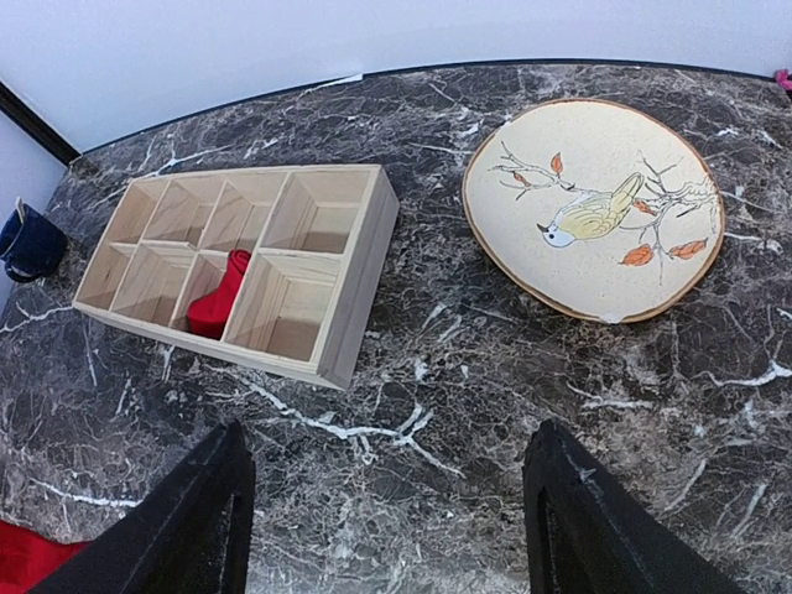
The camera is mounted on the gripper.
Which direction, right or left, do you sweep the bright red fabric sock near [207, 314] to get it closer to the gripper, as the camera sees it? Right
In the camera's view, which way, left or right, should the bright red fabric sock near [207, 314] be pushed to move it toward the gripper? Right
